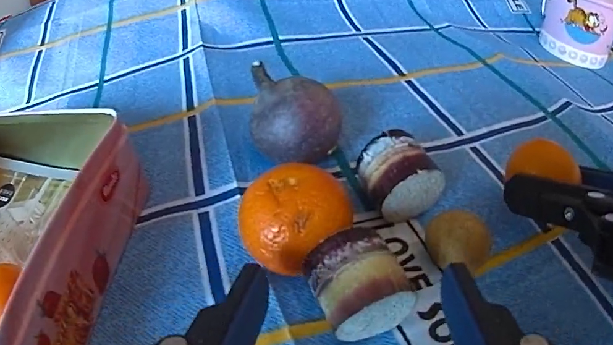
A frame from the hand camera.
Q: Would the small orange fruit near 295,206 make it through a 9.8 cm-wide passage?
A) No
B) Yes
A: B)
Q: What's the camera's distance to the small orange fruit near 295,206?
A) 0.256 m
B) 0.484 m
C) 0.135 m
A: C)
